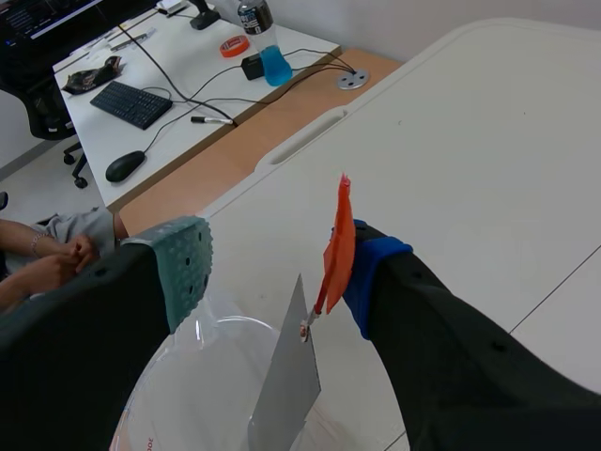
What distance is the point at (181, 388) from the camera at?
[a] 33.3 cm
[b] 6.9 cm
[c] 11.6 cm
[d] 19.7 cm
Answer: d
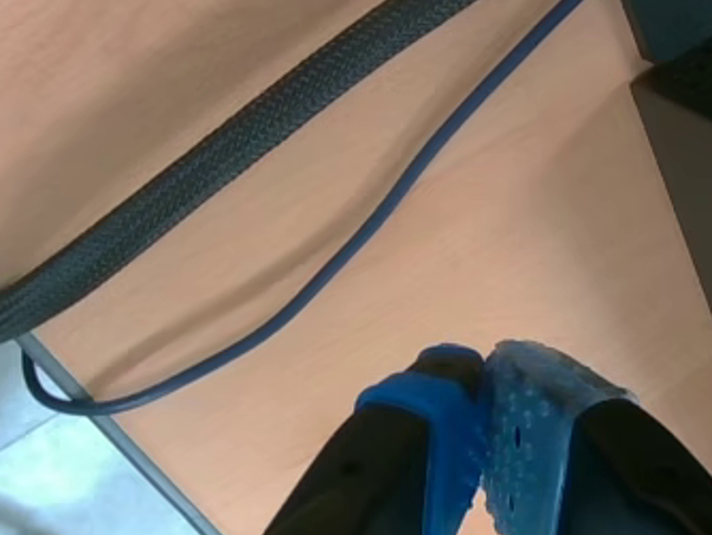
What distance is the point at (30, 105) from the camera at?
[a] 51.0 cm
[b] 28.0 cm
[c] 169.2 cm
[d] 92.9 cm
Answer: b
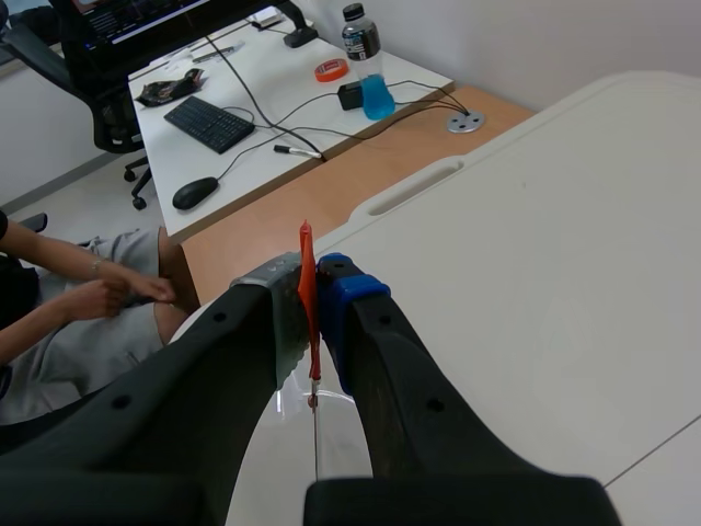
What distance is the point at (600, 220) from the camera at?
[a] 156.3 cm
[b] 54.2 cm
[c] 92.0 cm
[d] 31.9 cm
Answer: d
